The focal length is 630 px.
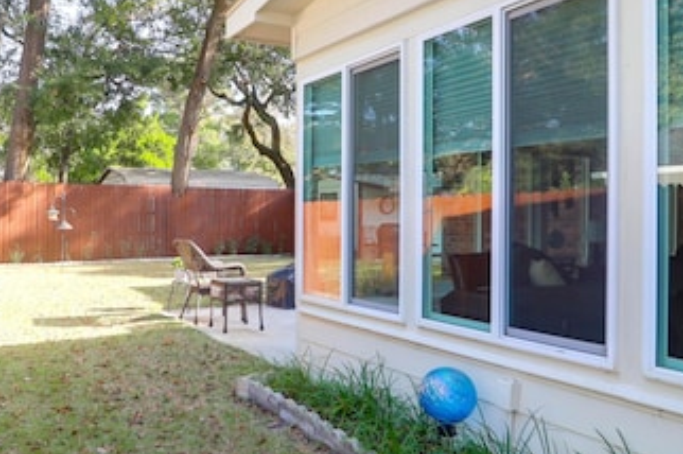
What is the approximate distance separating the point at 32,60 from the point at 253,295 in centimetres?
1078

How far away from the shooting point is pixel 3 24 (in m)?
16.1

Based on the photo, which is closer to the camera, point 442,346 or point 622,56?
point 622,56

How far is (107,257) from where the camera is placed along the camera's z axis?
15.0m

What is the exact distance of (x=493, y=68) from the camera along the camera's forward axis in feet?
10.9

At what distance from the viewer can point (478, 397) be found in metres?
3.39

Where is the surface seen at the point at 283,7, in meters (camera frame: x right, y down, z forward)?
(-0.48, -1.73, 4.99)

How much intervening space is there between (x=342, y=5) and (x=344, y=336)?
2319mm

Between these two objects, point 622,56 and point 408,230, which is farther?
point 408,230

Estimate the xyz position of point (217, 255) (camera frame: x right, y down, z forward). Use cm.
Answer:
(-337, 77, 1664)

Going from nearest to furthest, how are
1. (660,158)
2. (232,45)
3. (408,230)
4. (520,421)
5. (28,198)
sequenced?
(660,158)
(520,421)
(408,230)
(28,198)
(232,45)

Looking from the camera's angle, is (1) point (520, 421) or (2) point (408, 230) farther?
(2) point (408, 230)

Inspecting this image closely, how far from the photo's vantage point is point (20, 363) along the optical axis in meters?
5.28

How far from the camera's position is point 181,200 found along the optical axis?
16207 millimetres

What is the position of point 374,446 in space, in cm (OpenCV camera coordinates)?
(15, 118, 349)

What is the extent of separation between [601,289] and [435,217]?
1094 millimetres

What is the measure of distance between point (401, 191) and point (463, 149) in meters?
0.55

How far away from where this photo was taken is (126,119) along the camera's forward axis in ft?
57.1

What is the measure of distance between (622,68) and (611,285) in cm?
88

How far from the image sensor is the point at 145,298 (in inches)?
362

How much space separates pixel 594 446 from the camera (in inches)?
113

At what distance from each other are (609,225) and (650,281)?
281mm

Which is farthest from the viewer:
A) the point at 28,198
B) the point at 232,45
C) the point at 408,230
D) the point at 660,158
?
the point at 232,45
